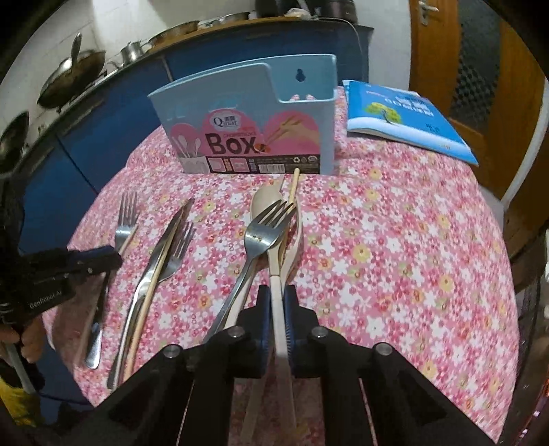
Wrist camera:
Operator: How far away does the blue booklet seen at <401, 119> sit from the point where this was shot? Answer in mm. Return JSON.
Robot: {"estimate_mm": 230}
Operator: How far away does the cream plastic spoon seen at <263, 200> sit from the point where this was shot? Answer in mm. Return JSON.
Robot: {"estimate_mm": 177}
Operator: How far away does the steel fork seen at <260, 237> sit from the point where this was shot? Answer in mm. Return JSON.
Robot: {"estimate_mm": 145}
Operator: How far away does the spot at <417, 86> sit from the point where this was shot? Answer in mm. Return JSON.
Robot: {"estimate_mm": 746}
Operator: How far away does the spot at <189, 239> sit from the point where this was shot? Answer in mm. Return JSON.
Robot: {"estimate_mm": 172}
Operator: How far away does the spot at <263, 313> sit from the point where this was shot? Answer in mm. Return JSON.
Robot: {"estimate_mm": 93}
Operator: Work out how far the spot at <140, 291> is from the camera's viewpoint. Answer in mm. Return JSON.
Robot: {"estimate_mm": 143}
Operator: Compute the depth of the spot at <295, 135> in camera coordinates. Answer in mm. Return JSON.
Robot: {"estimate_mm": 168}
